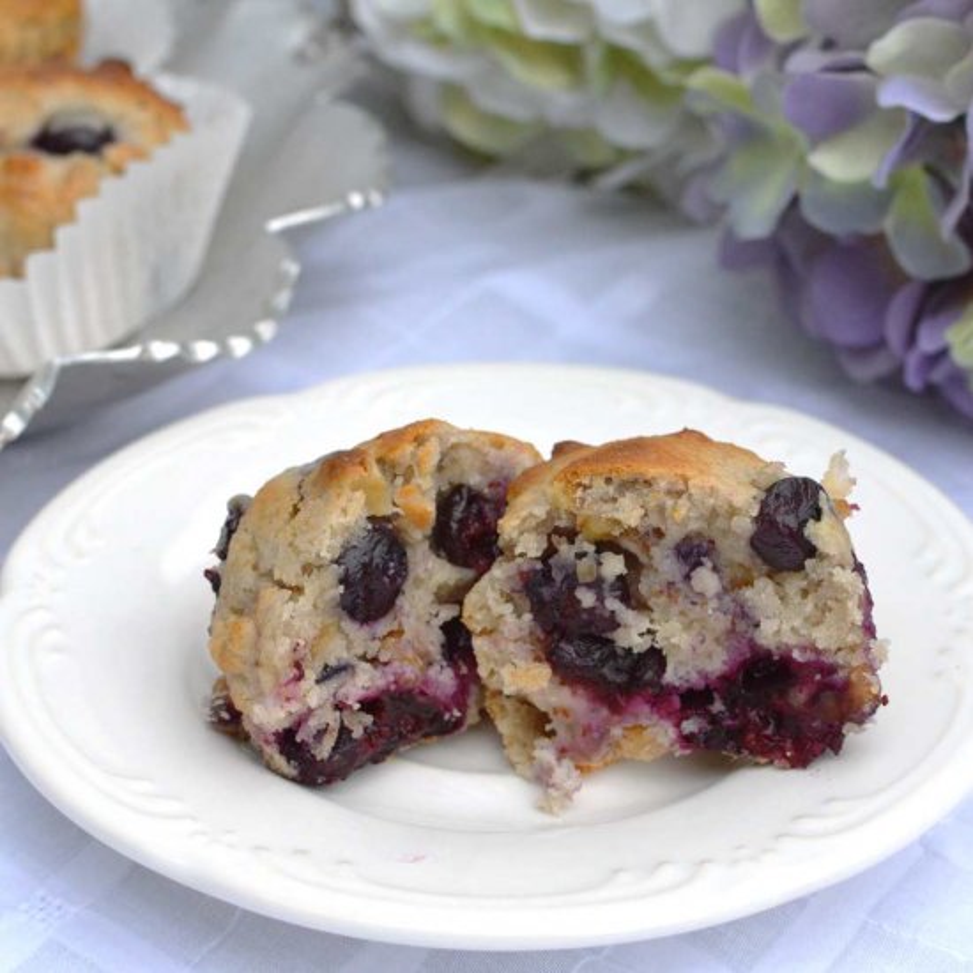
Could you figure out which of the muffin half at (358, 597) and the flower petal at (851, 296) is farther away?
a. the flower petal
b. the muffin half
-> a. the flower petal
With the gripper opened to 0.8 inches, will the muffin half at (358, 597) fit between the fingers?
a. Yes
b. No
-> b. No
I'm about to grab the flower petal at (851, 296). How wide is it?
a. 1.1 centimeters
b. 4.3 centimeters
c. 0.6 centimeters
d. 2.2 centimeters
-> d. 2.2 centimeters
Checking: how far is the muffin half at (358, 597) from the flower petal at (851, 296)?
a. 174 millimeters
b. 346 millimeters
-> a. 174 millimeters
